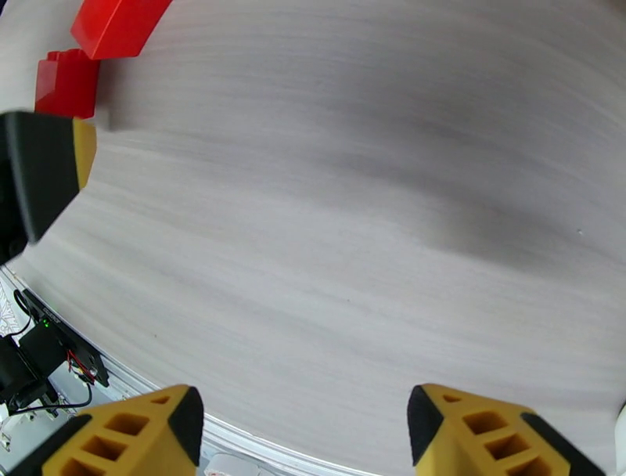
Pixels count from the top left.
* **the stray red lego at (66, 75) left-right relation to gripper:** Left
* **fingertip plane to the stray red lego at (66, 75):** 3.4 inches
* **Camera frame vertical offset sign from the tool axis for the stray red lego at (66, 75):** Up
